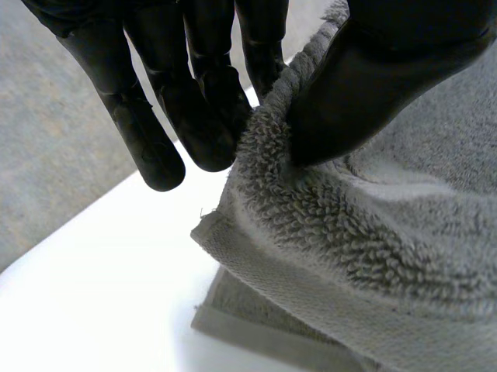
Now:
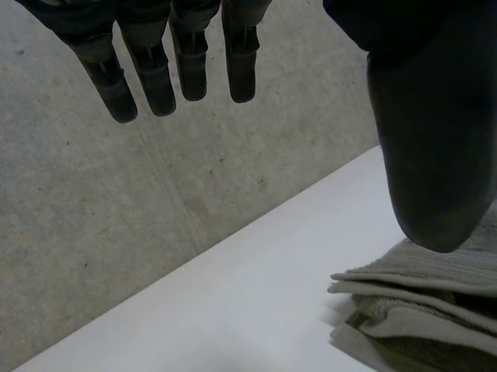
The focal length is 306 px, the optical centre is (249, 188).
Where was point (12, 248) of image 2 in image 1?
[47, 100]
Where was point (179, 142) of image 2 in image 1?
out of view
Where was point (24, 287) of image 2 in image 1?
[69, 139]
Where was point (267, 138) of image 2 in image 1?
out of view
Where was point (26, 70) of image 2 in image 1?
out of view
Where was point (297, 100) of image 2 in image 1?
out of view
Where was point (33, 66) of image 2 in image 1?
out of view
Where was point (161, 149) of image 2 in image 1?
out of view
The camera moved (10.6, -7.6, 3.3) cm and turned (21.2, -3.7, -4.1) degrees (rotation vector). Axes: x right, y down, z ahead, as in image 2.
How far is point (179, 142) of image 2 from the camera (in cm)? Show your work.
Match in image 1: out of view, so can't triangulate
Depth ≈ 66.1 cm
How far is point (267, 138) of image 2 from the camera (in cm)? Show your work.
Match in image 1: out of view, so can't triangulate
Depth ≈ 77.1 cm
